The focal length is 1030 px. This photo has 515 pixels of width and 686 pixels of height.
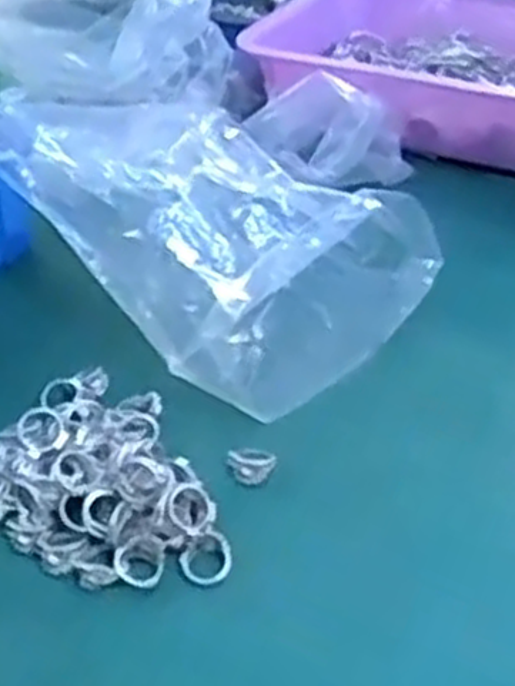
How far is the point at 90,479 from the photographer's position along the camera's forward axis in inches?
20.00

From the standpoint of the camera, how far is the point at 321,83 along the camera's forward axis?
0.75 metres

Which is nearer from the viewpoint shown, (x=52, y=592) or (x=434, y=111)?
(x=52, y=592)

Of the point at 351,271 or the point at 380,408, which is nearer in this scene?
the point at 380,408

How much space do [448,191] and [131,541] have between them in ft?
1.28

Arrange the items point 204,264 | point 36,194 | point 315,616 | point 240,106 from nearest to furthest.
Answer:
point 315,616, point 204,264, point 36,194, point 240,106

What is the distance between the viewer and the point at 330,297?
0.65m

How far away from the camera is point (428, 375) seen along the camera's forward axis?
59.8 cm

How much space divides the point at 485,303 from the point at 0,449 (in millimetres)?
307

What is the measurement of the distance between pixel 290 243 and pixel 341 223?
32 mm

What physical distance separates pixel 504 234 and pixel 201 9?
1.074 feet

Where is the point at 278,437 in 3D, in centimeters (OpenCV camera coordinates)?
(1.2, 4.8, 54.8)

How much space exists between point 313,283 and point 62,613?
0.27m

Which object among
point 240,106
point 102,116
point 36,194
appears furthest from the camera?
point 240,106

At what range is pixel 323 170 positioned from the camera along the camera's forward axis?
72.8 centimetres

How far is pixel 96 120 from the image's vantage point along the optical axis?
0.71 m

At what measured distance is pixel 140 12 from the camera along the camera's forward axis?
0.82 meters

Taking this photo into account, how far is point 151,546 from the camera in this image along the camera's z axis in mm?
489

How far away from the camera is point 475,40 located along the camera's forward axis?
33.74 inches

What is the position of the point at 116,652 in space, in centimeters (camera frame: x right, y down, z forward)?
(-5.9, 12.9, 45.9)

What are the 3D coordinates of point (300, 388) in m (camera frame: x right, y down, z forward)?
(0.024, 0.024, 0.578)

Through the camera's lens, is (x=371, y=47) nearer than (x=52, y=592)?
No

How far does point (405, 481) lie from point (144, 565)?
138mm
